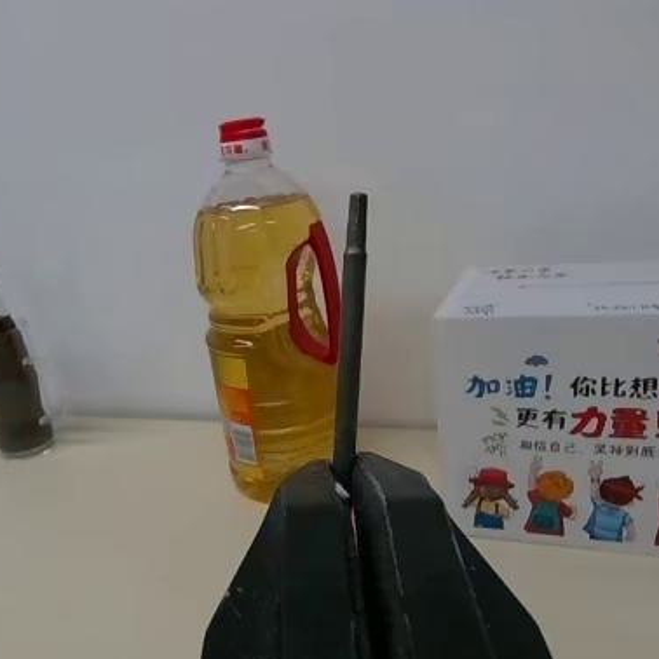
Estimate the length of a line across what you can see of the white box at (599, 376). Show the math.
Physical size ~ 18.1 cm
Edges: (582, 546), (611, 264)
Apparent size = sqrt((611 - 582)**2 + (546 - 264)**2) = 283 px
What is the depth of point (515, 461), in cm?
41.3
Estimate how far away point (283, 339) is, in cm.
47.9
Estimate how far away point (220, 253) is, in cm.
46.1
